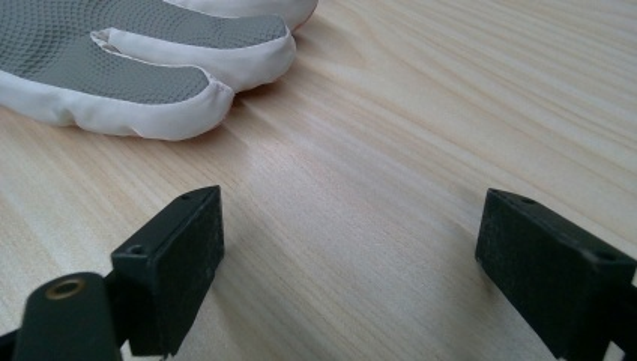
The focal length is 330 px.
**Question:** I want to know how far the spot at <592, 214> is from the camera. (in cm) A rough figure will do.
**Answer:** Maybe 11 centimeters.

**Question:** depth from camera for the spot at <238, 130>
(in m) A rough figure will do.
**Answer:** 0.13 meters or so.

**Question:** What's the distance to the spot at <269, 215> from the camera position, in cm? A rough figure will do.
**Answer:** About 11 centimeters.

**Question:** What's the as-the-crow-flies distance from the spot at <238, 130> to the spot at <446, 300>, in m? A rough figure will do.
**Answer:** Close to 0.09 meters.

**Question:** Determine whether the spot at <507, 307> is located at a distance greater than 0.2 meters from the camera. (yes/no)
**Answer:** no

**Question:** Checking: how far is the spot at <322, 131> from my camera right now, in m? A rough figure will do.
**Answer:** That's 0.12 meters.

